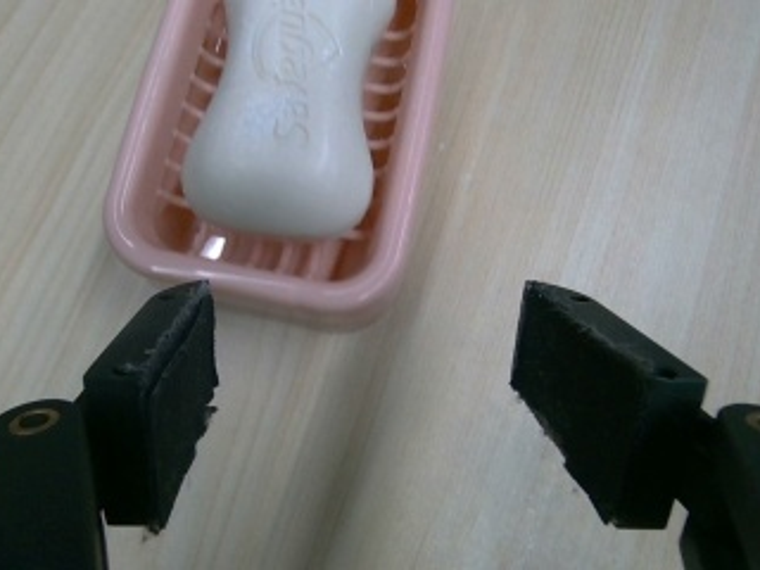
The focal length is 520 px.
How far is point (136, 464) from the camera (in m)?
0.070
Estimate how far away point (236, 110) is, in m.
0.129
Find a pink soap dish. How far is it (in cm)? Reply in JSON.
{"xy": [340, 283], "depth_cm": 13.4}
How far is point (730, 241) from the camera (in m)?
0.163
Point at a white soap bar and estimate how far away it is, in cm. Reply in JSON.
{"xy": [276, 176], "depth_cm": 12.8}
